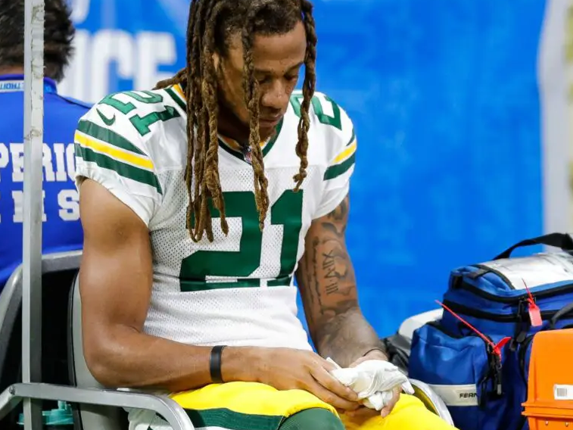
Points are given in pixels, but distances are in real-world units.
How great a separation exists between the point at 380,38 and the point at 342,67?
18 centimetres

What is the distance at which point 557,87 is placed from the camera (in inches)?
369

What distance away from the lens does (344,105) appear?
880 cm

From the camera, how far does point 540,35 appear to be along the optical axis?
9.29 meters

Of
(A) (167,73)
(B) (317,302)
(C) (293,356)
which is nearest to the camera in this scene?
(C) (293,356)

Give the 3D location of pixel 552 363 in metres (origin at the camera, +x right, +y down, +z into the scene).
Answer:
(0.51, 0.29, 5.12)

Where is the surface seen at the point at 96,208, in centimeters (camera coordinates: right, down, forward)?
(-35, -1, 486)

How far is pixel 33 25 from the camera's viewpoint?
17.1 ft

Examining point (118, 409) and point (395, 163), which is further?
point (395, 163)

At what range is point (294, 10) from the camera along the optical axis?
5071mm

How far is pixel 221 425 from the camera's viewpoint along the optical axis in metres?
4.62

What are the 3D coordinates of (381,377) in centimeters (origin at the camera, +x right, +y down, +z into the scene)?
(17, 29, 469)

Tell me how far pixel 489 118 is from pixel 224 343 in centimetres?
422

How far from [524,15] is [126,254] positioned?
4541 mm

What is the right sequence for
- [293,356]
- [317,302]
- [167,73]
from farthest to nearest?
[167,73], [317,302], [293,356]

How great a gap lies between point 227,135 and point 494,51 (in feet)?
13.3

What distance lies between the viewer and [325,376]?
465 cm

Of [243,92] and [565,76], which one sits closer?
[243,92]

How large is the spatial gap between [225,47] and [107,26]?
3.24m

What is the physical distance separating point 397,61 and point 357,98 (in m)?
0.21

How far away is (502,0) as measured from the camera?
9.16 meters

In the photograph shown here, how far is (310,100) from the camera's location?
5.43 meters

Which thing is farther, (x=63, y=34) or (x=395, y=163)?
(x=395, y=163)
